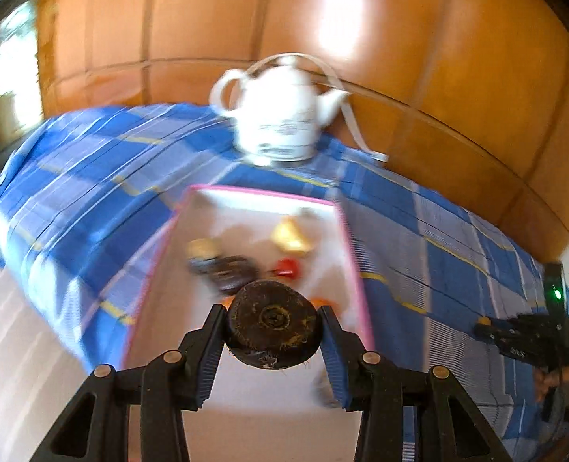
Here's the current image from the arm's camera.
(1) For the pink-rimmed tray near [329, 271] and the point at [311, 128], which is farther from the camera?
Solution: The point at [311, 128]
(2) For the point at [337, 431] and the point at [349, 83], which is farther from the camera?
Solution: The point at [349, 83]
(3) For the point at [281, 326] and the point at [163, 203], which is farther from the camera?
Solution: The point at [163, 203]
(4) What's the camera depth reading for the point at [332, 321]? Measure in centimetres. Round it. Spell it out.
Solution: Ten centimetres
(5) What's the depth to the point at [278, 326]? Measure in centimetres. Round it. Spell it out.
Solution: Ten centimetres
(6) What's the as-the-crow-flies distance from the pink-rimmed tray near [329, 271] to the point at [332, 321]? Measure in centimetres. Round it. Spell it out.
Solution: Seventeen centimetres
(7) Give me the direct distance from the point at [163, 203] to the point at [281, 326]. Measure in centimetres. Round it. Spell it out.
Solution: Twenty-six centimetres
